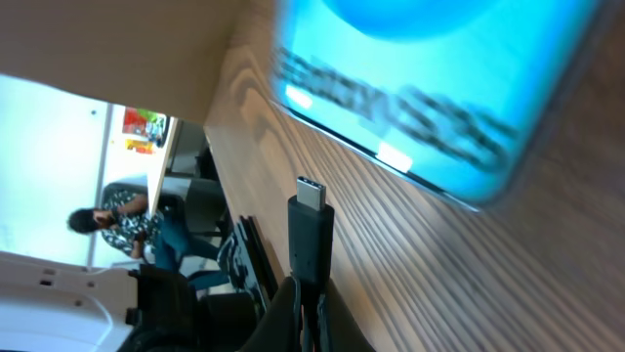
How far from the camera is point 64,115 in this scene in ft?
7.118

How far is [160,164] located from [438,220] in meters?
2.126

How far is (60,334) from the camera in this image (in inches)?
9.09

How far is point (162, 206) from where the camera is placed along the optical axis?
2456 mm

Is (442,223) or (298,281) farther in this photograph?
(442,223)

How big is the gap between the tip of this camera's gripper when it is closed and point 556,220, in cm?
13.9

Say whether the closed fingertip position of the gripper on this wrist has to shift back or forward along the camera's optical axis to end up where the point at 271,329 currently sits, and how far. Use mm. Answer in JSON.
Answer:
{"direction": "back", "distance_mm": 32}

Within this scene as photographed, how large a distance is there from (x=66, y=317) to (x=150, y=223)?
2514 millimetres

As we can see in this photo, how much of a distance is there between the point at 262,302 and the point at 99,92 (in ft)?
1.932

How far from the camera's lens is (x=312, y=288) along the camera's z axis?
0.088m

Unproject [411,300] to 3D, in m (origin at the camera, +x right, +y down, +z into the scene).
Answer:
(0.072, 0.088, 0.222)

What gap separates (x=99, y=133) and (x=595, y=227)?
8.971 ft

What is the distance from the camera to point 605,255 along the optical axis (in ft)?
0.461

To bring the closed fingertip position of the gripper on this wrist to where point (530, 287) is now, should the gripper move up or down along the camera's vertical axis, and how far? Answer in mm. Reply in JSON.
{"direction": "down", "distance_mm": 24}

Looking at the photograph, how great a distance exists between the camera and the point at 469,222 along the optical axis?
0.194m

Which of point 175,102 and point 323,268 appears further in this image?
point 175,102

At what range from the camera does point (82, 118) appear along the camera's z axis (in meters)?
2.210

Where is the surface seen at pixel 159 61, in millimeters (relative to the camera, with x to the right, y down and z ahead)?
(-316, -240, 664)

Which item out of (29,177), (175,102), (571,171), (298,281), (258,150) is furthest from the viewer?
(29,177)

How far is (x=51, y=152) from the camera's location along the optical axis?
223.6cm

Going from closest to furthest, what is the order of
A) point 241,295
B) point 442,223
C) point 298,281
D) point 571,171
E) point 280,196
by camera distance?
point 298,281
point 571,171
point 442,223
point 241,295
point 280,196

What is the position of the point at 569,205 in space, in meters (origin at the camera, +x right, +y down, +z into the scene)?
(0.127, 0.015, 0.153)

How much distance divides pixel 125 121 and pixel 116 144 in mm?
336

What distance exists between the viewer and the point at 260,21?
0.541 meters

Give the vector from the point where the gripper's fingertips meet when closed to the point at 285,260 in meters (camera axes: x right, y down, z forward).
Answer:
(-0.028, 0.066, 0.278)

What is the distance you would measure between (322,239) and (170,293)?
0.874 feet

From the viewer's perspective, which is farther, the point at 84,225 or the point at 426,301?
the point at 84,225
